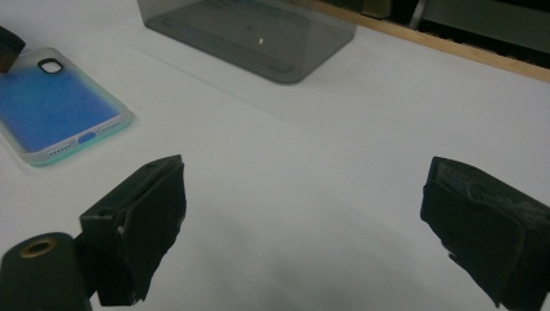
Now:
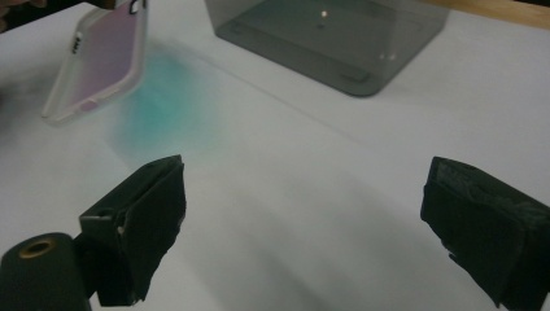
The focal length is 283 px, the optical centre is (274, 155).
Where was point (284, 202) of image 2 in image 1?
[212, 167]
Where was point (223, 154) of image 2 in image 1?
[150, 128]
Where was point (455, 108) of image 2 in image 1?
[363, 94]
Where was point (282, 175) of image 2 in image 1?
[210, 145]
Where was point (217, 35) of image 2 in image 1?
[147, 26]
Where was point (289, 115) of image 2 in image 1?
[219, 96]
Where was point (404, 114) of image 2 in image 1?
[321, 98]
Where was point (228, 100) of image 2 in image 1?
[157, 81]
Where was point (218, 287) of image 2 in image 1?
hidden
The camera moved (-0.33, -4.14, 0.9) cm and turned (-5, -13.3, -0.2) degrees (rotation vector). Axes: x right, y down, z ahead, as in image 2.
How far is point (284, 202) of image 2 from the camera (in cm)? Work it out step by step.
Match in image 1: (212, 167)
Lens distortion: small
With the camera's turn undone = (212, 167) rotated by (5, 13.3, 0.2) degrees = (279, 142)
Shift in y = 142 − 202 = -60 px
Pixels from centre = 142 − 155 = -13 px
Depth = (focal length × move down − pixels from centre × move ahead) / shift = (283 × (-4.14) − (-13) × 0.9) / (-60) = (-1171.62 − (-11.7)) / (-60) = -1159.92 / (-60) = 19.3 cm
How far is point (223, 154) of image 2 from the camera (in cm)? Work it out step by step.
Match in image 1: (150, 128)
Lens distortion: small
With the camera's turn undone = (150, 128) rotated by (5, 13.3, 0.2) degrees = (221, 105)
Shift in y = 105 − 154 = -49 px
Pixels from centre = 105 − 155 = -50 px
Depth = (focal length × move down − pixels from centre × move ahead) / shift = (283 × (-4.14) − (-50) × 0.9) / (-49) = (-1171.62 − (-45)) / (-49) = -1126.62 / (-49) = 23.0 cm
